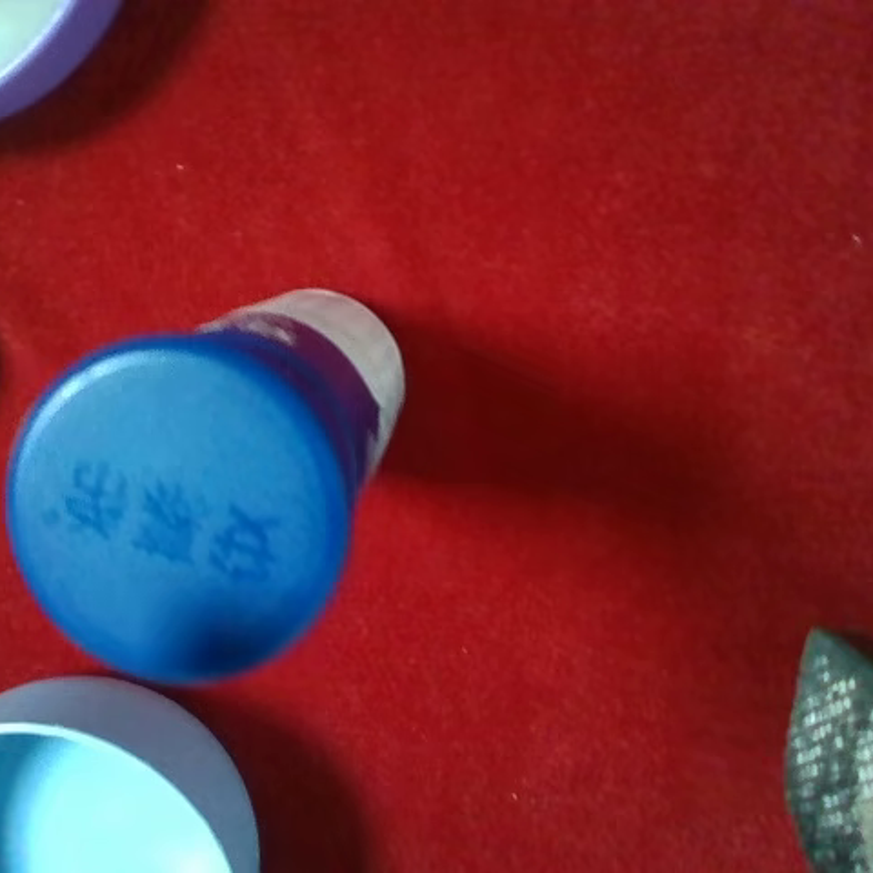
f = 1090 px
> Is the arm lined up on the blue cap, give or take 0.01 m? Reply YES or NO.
NO
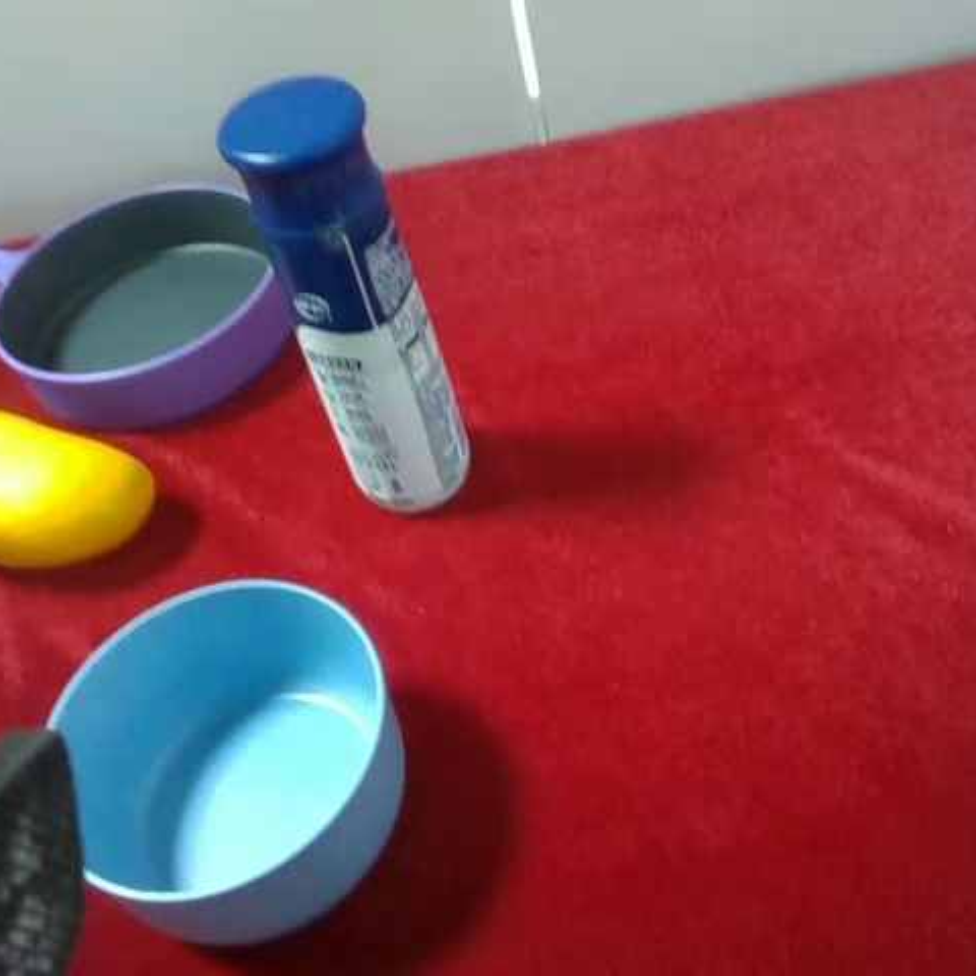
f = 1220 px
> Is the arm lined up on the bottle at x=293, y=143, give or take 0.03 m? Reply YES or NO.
NO
